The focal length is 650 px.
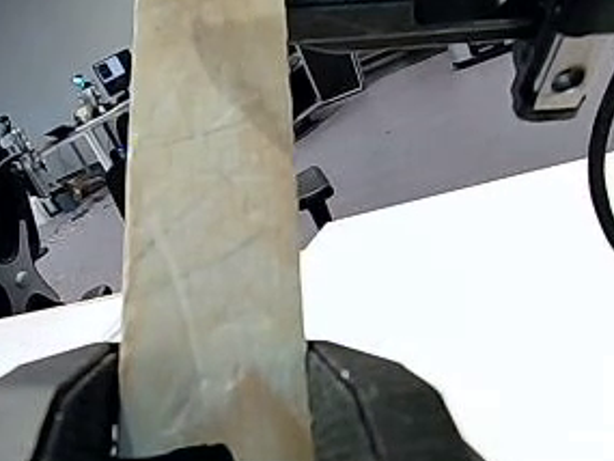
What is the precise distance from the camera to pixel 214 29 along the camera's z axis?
0.12 meters

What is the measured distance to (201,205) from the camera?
10.6cm

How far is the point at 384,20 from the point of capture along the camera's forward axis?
0.510 feet

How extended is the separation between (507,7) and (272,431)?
0.12 m

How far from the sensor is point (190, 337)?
9.5 cm

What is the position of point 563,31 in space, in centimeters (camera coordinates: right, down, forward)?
(5.2, -4.0, 15.3)

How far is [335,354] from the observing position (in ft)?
0.28

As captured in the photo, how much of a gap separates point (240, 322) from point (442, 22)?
0.09 meters

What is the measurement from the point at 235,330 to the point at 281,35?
5.9 cm

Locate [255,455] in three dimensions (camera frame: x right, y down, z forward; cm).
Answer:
(-0.7, 3.2, 8.8)

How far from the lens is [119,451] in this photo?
0.279ft

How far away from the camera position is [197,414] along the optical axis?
89 mm

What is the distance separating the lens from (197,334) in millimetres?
95

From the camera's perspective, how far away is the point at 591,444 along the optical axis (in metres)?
0.36

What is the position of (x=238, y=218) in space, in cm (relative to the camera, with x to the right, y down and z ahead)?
(-1.1, -0.2, 10.6)
